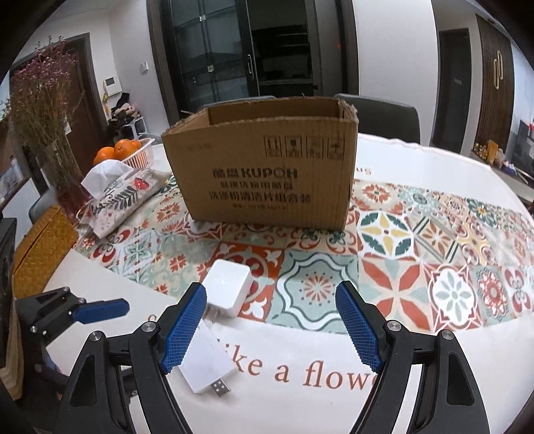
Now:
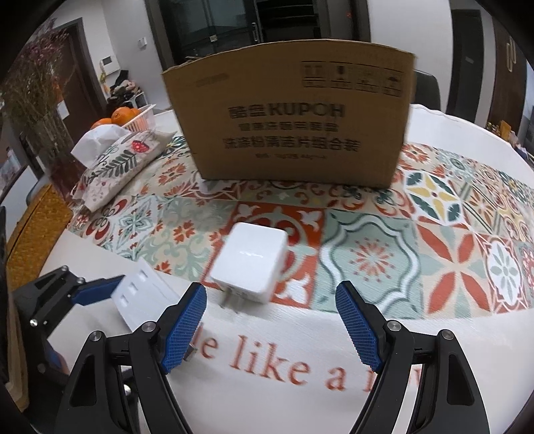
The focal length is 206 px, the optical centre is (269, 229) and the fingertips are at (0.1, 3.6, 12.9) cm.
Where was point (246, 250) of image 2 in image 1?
[222, 279]
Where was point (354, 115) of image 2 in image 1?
[306, 176]
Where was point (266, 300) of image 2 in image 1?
[234, 315]
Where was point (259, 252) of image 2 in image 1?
[230, 281]
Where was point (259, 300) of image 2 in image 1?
[230, 315]
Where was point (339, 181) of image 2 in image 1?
[300, 225]
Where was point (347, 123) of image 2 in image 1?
[301, 183]
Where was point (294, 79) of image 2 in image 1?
[259, 151]
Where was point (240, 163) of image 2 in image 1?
[221, 210]
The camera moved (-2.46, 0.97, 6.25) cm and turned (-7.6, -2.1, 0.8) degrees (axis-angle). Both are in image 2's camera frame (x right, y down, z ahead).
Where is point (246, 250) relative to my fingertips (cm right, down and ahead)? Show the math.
Same point in image 1: (222, 279)
Lens distortion: too large to triangulate
Depth: about 14.8 cm
Right of the camera = (x - centre x) * depth / focal length = (246 - 269) * 14.8 / 206 = -1.7 cm
Down from the camera = (y - centre y) * depth / focal length = (250 - 229) * 14.8 / 206 = 1.5 cm
Offset = (right, down, depth) - fingertips = (-1.7, 1.5, 14.8) - (0.1, 3.6, 12.9) = (-1.8, -2.1, 1.9) cm
Would closing now pinch that exact spot? no
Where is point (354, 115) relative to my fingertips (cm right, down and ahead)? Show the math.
Same point in image 1: (306, 176)
Lens distortion: too large to triangulate
Depth: about 14.3 cm
Right of the camera: about 7.1 cm
Down from the camera: about -9.6 cm
Offset = (right, down, depth) - fingertips = (7.1, -9.6, 14.3) - (0.1, 3.6, 12.9) = (7.0, -13.2, 1.4) cm
Would closing now pinch that exact spot? no
